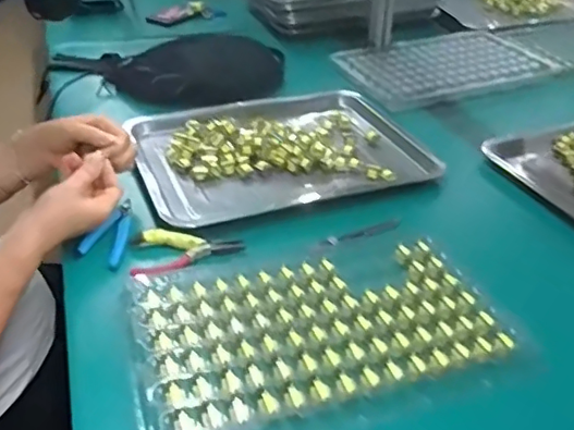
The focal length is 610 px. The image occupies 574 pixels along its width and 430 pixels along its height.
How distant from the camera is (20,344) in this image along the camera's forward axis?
0.676 meters

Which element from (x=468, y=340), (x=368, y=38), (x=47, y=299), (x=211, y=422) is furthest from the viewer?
(x=368, y=38)

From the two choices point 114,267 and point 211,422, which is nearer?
point 211,422

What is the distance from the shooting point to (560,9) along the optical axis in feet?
4.285

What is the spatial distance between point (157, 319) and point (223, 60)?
618mm

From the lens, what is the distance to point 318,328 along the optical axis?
55.9 cm

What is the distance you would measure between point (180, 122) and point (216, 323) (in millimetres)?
407

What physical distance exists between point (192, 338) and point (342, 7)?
83.1 centimetres

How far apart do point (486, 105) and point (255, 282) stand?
0.567 m

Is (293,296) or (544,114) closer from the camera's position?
(293,296)

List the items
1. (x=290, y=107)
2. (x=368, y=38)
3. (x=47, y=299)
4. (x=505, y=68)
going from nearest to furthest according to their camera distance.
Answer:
(x=47, y=299) → (x=290, y=107) → (x=505, y=68) → (x=368, y=38)

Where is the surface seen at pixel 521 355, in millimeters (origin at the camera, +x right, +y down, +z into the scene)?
(205, 123, 542)

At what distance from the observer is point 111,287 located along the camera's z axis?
600mm

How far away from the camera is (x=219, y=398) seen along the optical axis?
1.611 ft

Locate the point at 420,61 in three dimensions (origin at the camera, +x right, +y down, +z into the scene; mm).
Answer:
(232, -266, 1056)

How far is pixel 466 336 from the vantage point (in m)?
0.555

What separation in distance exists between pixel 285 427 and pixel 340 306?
137 mm

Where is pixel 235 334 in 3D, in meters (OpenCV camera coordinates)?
(-0.046, 0.107, 0.549)

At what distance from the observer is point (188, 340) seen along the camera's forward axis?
540 millimetres

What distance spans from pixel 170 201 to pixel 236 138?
0.476ft

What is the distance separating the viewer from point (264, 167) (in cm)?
80.0

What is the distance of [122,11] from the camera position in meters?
1.283
